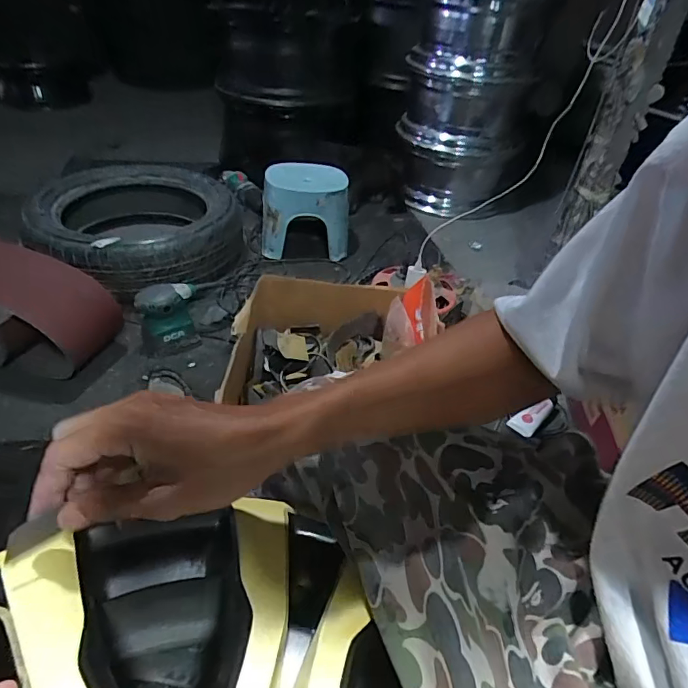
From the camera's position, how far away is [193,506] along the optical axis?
0.910ft

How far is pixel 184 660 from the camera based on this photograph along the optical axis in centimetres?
45.8

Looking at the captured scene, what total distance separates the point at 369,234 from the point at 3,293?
3.375ft

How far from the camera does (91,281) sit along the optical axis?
93.9cm

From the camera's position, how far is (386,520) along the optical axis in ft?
1.134

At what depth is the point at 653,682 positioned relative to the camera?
279 millimetres

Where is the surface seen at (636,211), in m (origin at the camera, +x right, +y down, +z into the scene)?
(0.156, -0.071, 0.249)

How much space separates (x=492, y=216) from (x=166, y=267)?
1160 millimetres

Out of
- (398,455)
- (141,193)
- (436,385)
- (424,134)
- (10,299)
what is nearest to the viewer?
(436,385)

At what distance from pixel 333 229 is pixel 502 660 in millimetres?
1181

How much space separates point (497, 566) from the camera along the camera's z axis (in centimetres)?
33.5

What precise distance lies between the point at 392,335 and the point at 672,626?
61.8cm

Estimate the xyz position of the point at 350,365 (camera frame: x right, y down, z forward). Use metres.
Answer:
(0.014, 0.043, 0.922)

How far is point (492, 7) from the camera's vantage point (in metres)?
1.251

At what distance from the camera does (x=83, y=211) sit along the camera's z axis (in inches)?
53.82

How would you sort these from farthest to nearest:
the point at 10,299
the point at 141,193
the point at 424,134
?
the point at 424,134
the point at 141,193
the point at 10,299

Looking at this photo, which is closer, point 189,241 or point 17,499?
point 17,499

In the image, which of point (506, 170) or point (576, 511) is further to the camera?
point (506, 170)

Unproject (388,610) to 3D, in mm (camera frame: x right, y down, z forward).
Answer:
(29, 175, 305)

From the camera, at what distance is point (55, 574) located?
0.284 meters

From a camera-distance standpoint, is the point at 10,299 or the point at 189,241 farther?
the point at 189,241

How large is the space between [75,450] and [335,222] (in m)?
1.148

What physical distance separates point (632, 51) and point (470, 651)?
94.3cm
